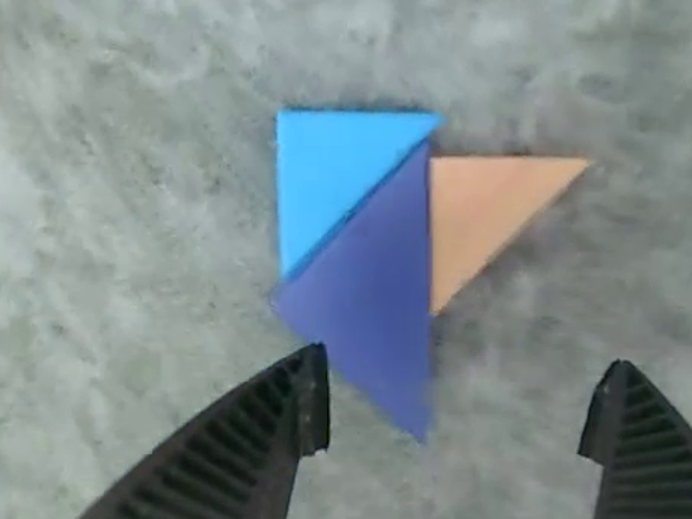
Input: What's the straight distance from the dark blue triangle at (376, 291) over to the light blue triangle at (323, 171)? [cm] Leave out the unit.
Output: 2.8
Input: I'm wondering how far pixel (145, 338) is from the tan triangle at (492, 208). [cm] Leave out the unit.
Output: 8.2
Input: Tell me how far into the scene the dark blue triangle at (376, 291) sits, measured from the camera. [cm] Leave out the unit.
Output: 14.8
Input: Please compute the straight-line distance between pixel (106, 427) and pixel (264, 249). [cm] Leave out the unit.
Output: 5.5
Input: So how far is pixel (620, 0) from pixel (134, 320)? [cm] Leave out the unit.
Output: 12.6
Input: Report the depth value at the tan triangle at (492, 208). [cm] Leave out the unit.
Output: 14.5
